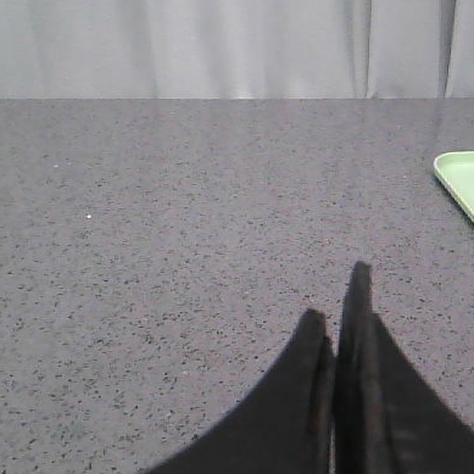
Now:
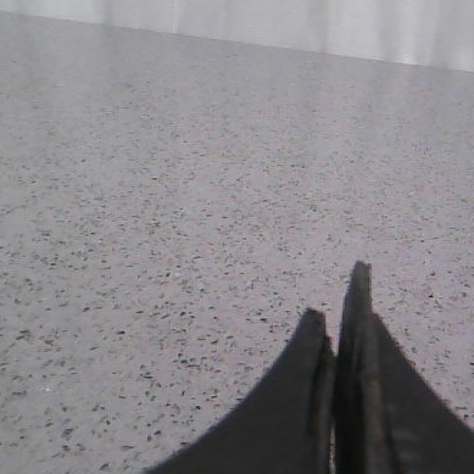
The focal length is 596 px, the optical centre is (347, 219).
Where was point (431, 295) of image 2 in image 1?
hidden
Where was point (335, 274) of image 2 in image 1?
[170, 424]
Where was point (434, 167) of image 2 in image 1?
[267, 248]
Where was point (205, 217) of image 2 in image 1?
[35, 378]
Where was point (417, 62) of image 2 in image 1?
[252, 96]
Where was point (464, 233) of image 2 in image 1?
hidden
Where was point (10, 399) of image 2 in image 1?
out of view
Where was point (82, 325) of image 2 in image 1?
out of view
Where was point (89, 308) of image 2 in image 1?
out of view
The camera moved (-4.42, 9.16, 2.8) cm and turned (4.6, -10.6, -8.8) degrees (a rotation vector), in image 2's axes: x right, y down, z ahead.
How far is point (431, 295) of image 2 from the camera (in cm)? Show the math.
In image 1: hidden, so can't triangulate
Depth ≈ 27.3 cm
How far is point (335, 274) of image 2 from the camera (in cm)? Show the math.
In image 1: (170, 424)
Lens distortion: small
Corrected for the turn = (170, 424) rotated by (-4.6, 10.6, 8.8) degrees = (249, 448)
Disparity in y = 448 − 274 = 174 px
Pixels from centre = 448 − 219 = 229 px
Depth = (focal length × move down − pixels from centre × move ahead) / disparity = (596 × 9.16 − 229 × 2.8) / 174 = (5459.36 − 641.2) / 174 = 4818.16 / 174 = 27.7 cm
